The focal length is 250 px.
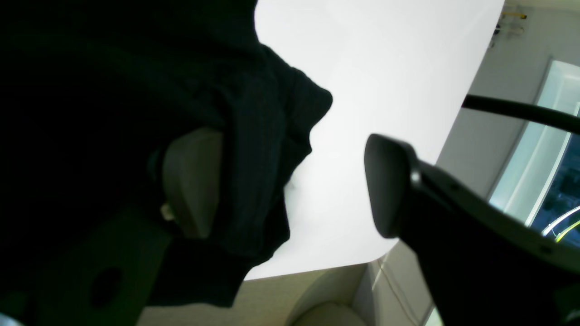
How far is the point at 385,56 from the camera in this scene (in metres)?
0.18

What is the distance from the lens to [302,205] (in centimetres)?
19.7

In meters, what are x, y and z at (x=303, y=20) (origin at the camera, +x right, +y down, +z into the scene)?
(0.008, -0.083, 0.143)

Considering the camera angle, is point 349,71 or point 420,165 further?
point 349,71

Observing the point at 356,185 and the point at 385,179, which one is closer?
the point at 385,179

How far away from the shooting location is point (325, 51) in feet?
0.52

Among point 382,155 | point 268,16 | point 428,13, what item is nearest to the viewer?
point 382,155

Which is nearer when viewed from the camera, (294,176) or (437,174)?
(437,174)

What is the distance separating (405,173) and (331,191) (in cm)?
13.3

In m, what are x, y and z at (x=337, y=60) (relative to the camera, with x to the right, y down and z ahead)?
(0.031, -0.068, 0.164)

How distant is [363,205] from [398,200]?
0.533 feet

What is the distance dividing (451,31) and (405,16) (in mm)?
59

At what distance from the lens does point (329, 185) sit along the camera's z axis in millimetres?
202

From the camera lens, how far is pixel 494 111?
0.939ft

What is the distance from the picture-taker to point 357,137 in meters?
0.20

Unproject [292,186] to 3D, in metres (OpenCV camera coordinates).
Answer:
(0.002, 0.017, 0.184)

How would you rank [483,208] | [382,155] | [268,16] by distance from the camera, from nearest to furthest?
[483,208] → [382,155] → [268,16]

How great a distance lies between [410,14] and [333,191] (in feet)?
0.47

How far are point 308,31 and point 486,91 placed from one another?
1394mm

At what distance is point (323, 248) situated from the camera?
0.755ft

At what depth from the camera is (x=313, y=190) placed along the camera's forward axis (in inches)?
7.71

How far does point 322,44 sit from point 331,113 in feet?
0.15

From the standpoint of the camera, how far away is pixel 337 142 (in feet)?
0.62
